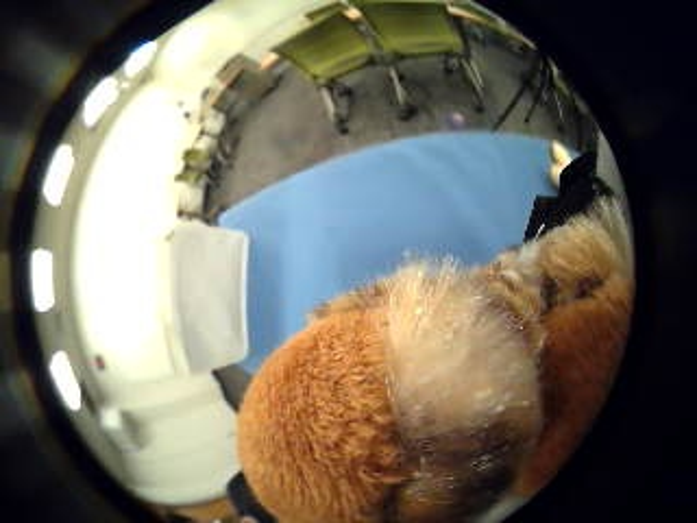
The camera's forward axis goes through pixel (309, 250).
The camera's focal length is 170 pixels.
Question: Tell me the distance between the camera and the point at <310, 286>.
Answer: About 255 millimeters

Question: What distance is there between the point at <279, 134> and the point at <356, 120>?
Answer: About 841 millimeters

Question: Please verify whether the lens is less than 760 millimeters from the point at <279, 134>. Reply YES or NO.
Answer: NO

Question: What's the depth of the point at <377, 203> in this frame?
Answer: About 197 millimeters

Question: So is the point at <356, 120> further from the camera than 2000 millimeters, would you say? Reply YES or NO.
Answer: NO

Question: Work out how far the point at <425, 199> is from the camera's viewpoint.
Answer: About 161 millimeters

